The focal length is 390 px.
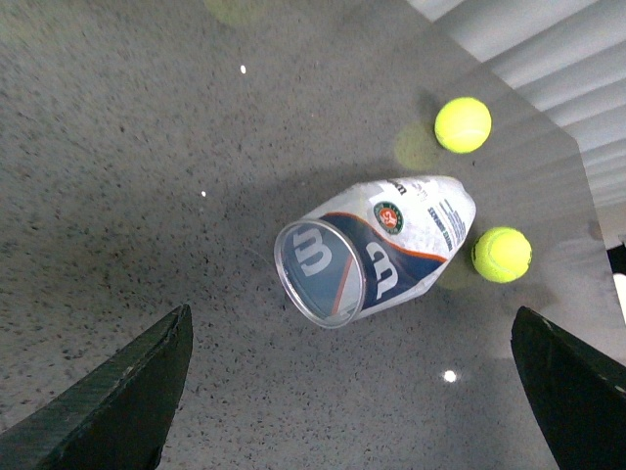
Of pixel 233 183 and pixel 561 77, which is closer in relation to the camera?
pixel 233 183

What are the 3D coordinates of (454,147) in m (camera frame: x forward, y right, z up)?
(0.489, 0.178, 0.117)

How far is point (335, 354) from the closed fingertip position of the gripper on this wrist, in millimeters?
211

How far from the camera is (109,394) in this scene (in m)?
0.067

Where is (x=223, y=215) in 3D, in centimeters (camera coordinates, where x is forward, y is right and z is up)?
(26.3, -6.0, 1.7)

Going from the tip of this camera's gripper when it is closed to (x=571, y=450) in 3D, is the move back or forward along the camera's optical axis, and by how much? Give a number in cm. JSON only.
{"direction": "back", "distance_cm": 2.1}

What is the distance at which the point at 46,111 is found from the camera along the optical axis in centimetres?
20.6

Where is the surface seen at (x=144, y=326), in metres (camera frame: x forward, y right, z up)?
(0.213, -0.092, -0.047)

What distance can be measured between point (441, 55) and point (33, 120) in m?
0.559

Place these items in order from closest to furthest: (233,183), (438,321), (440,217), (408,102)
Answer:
(233,183)
(440,217)
(438,321)
(408,102)

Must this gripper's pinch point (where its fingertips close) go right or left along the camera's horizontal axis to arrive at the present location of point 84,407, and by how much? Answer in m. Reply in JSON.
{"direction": "left", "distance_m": 0.047}

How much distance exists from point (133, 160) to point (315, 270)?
0.132 meters

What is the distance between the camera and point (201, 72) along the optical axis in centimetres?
27.9

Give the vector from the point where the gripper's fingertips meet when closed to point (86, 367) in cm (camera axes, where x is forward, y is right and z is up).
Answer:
(8.9, -12.0, -4.1)

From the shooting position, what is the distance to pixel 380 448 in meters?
0.311

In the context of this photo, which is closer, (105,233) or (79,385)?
(79,385)

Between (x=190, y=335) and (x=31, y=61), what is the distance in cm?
19.9

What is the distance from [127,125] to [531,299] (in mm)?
595

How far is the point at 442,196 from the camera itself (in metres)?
0.329

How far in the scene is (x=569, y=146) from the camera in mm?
1007

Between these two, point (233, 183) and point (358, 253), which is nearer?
point (358, 253)

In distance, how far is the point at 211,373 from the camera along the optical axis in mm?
233

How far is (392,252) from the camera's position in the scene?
26.1cm

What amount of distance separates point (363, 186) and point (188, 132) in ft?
0.408

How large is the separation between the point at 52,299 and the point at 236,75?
20.4cm

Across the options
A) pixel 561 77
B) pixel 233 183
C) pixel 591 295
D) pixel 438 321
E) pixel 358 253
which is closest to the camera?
pixel 358 253

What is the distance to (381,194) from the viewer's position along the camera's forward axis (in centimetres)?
27.5
